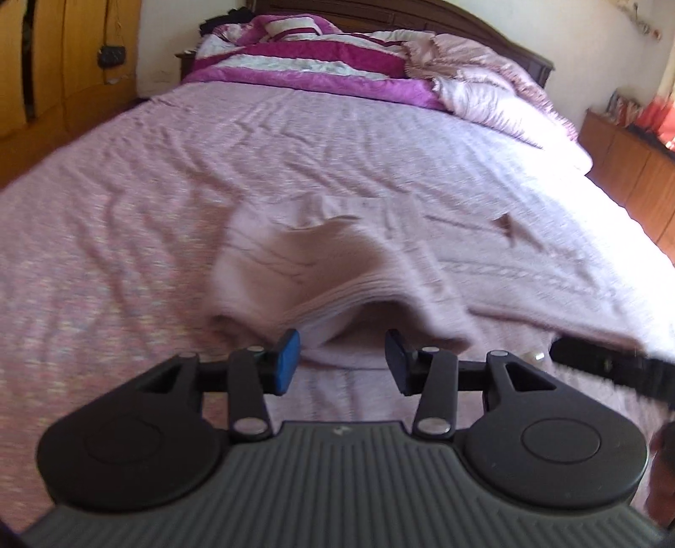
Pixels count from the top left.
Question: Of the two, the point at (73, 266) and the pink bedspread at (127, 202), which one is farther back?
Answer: The pink bedspread at (127, 202)

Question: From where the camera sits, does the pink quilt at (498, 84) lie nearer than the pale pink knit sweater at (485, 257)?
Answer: Nope

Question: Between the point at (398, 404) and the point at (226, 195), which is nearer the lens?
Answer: The point at (398, 404)

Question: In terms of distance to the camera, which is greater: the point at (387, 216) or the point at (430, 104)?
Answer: The point at (430, 104)

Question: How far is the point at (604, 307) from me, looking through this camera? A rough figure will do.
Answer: 30 cm

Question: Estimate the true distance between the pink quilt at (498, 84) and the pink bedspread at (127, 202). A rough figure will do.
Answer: 141 cm

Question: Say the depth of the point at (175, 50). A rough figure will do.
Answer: 172 cm

